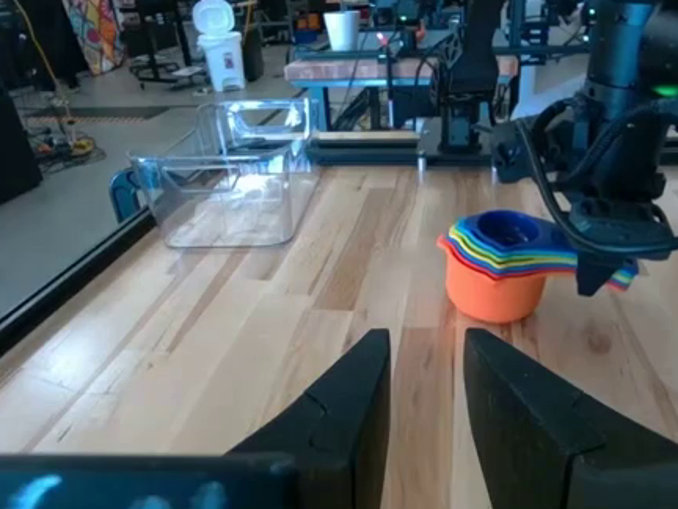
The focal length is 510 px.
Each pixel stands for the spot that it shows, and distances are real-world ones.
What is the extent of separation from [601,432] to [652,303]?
0.42 m

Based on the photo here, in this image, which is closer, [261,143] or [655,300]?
[655,300]

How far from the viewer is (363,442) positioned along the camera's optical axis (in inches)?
2.41

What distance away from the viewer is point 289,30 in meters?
4.60

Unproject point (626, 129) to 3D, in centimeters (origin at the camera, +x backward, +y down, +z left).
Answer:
(-29.5, -7.6, -17.5)

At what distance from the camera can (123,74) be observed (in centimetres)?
520.6

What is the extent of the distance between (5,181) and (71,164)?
639 millimetres

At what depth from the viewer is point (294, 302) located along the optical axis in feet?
1.52

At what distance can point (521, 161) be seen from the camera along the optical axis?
0.33 m

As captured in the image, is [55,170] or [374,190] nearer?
[374,190]

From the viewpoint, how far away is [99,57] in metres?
4.59

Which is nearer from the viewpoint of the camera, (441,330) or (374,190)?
(441,330)

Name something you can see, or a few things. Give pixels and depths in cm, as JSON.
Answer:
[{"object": "handles", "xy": [553, 259], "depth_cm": 37.1}]

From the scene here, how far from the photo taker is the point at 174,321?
1.497 feet

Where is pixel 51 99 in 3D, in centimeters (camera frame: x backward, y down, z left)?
(-425.3, -122.2, 226.9)

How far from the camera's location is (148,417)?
0.36m

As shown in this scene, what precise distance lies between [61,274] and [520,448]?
533mm

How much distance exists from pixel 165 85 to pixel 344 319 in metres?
4.85
